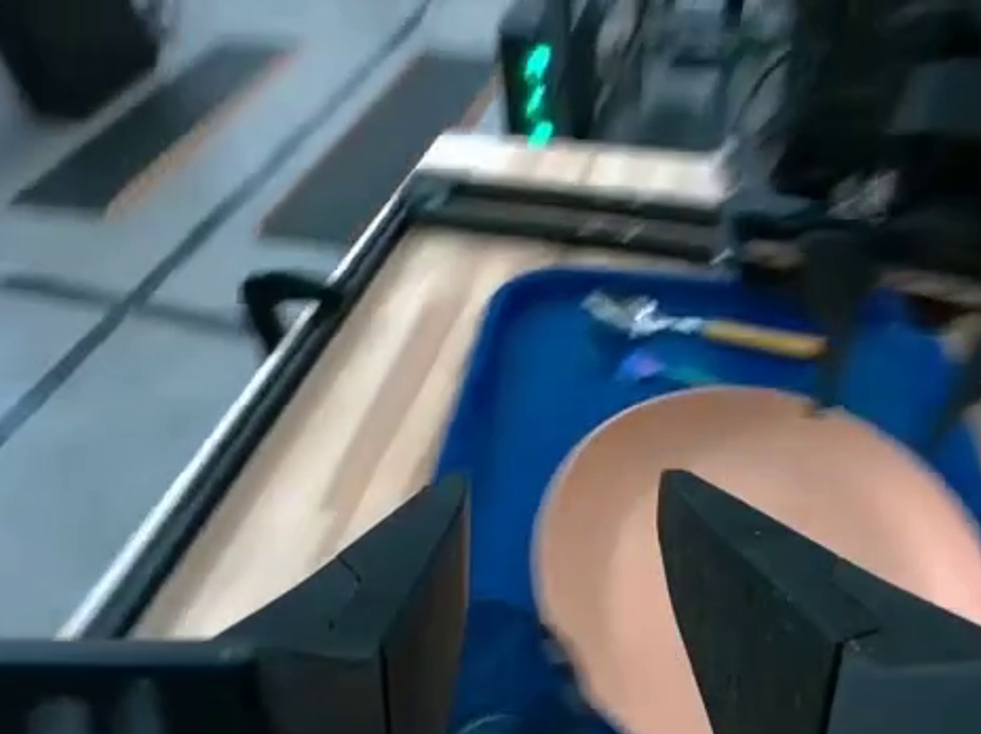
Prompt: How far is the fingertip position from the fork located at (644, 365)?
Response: 17.0 in

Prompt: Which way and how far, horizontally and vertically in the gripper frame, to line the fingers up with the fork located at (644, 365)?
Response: 3.6 in right, then 4.4 in down

